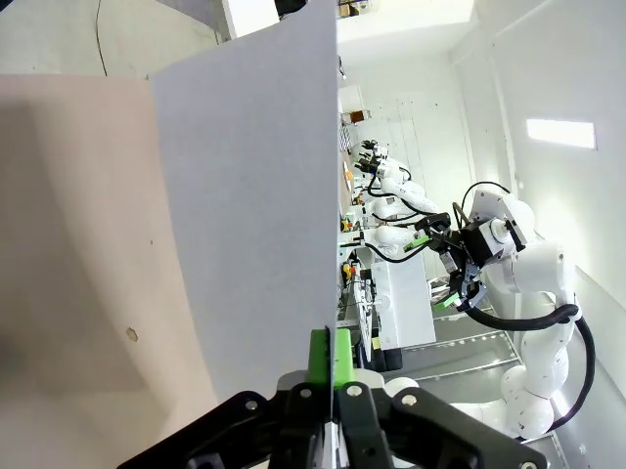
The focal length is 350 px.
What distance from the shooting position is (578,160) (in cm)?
235.1

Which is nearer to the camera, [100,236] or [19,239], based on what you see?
[19,239]

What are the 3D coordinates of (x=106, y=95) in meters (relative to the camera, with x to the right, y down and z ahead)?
(-0.204, -0.143, 0.287)

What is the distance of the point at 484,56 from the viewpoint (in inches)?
136.43

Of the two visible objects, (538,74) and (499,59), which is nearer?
(538,74)

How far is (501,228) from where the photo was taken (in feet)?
1.57

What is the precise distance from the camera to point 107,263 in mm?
269

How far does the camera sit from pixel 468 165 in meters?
4.54

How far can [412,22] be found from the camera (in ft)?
12.04

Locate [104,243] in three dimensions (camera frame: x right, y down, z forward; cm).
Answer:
(-18.0, 0.3, 26.9)

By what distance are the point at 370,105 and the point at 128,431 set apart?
486.7cm

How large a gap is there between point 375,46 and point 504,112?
1.90 m

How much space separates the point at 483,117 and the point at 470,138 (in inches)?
20.64

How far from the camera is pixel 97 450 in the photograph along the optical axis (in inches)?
7.96

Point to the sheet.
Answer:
(255,204)

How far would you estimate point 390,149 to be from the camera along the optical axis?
4.68 metres

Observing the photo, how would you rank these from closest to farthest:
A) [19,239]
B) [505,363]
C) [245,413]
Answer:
1. [245,413]
2. [19,239]
3. [505,363]

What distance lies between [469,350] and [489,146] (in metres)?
2.61
